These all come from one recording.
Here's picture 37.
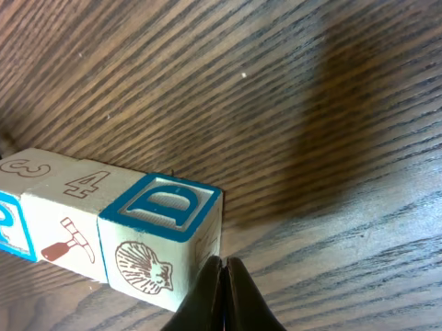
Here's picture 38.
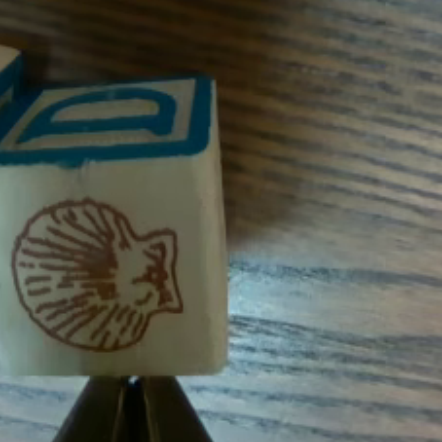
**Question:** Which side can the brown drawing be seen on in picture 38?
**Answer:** Left.

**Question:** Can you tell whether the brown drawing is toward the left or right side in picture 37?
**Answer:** Left.

